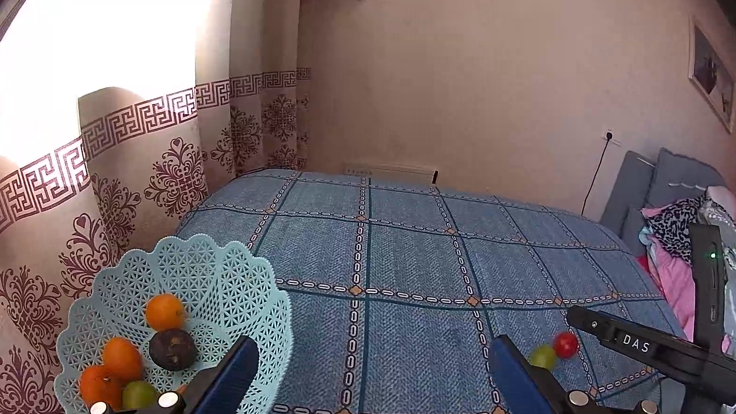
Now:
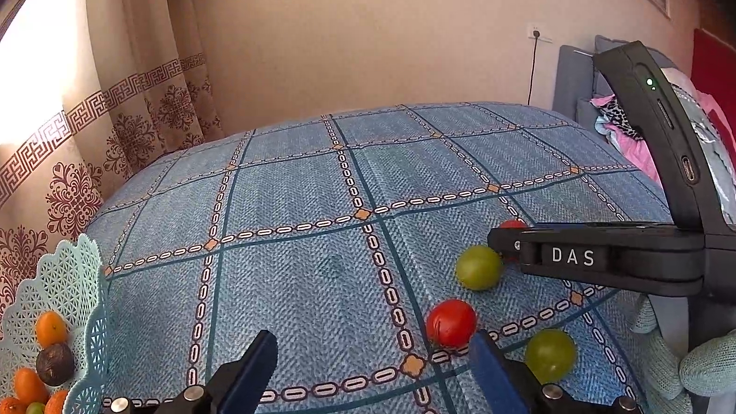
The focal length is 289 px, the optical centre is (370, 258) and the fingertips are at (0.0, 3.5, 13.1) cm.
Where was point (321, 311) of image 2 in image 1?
[446, 367]
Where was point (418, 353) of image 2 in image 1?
[502, 406]
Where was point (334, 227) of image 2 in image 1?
[453, 306]
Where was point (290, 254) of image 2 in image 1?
[424, 319]
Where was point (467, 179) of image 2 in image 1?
[542, 289]
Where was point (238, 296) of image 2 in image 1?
[386, 342]
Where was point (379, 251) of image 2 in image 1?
[483, 333]
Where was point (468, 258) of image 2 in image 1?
[539, 351]
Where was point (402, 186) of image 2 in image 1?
[500, 285]
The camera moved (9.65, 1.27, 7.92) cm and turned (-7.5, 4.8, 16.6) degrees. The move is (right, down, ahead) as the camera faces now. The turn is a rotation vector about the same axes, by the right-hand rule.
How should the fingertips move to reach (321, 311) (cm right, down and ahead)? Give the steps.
Match in image 1: (446, 367)
Lens distortion: too large to triangulate
Depth by eye ~ 17.1 cm
Right of the camera = (x - centre x) * depth / focal length = (321 - 370) * 17.1 / 289 = -2.9 cm
Down from the camera = (y - centre y) * depth / focal length = (311 - 258) * 17.1 / 289 = 3.1 cm
From the fingertips = (right, down, depth) - fingertips = (-2.9, 3.1, 17.1) - (0.0, 3.5, 13.1) = (-2.9, -0.4, 4.0) cm
If I closed now, would that point be between the fingertips? no
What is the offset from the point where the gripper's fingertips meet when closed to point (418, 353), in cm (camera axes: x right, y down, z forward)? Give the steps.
Match in image 1: (502, 406)
Lens distortion: too large to triangulate
Depth by eye ~ 14.9 cm
Right of the camera ~ 2.6 cm
Down from the camera ~ 5.1 cm
From the fingertips = (right, down, depth) - fingertips = (2.6, 5.1, 14.9) - (0.0, 3.5, 13.1) = (2.6, 1.6, 1.8) cm
If I closed now, would that point be between the fingertips? no
